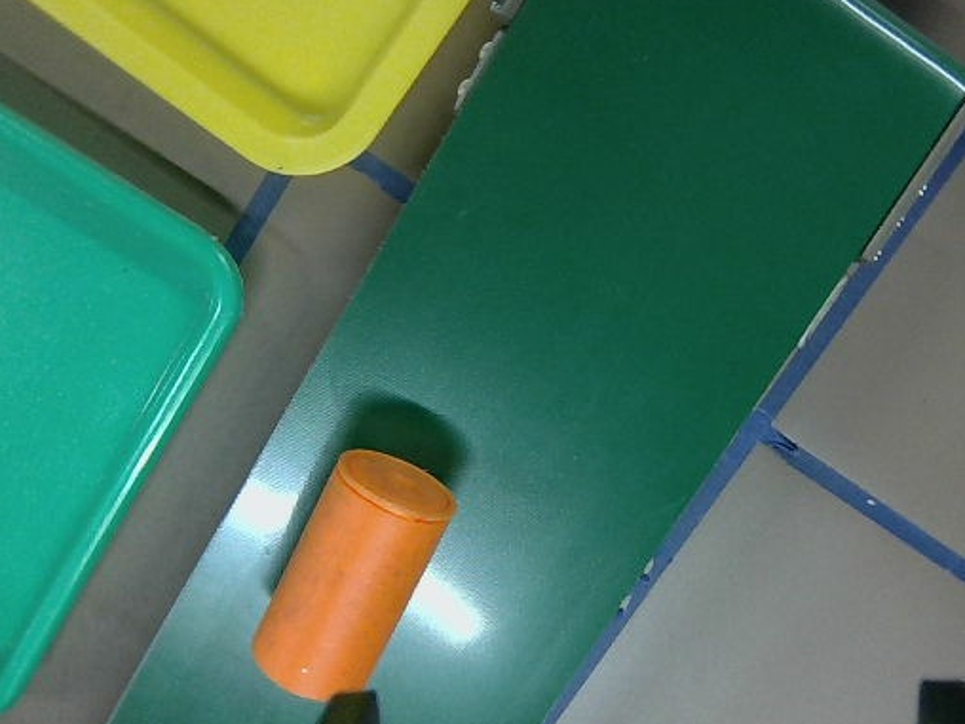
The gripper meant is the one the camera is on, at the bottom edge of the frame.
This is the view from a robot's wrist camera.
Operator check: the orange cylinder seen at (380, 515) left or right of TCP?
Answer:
Going by the photo, left.
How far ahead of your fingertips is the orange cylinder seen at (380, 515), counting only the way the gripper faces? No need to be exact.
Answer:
6 in.
